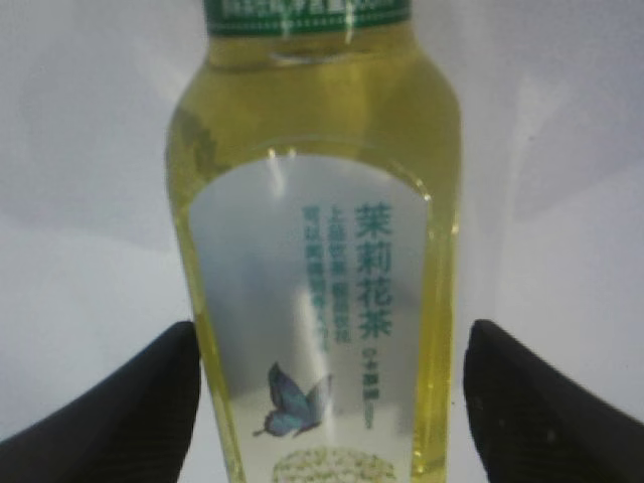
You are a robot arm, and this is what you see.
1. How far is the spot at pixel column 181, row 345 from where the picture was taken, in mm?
106 millimeters
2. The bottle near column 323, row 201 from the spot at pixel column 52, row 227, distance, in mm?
115 millimeters
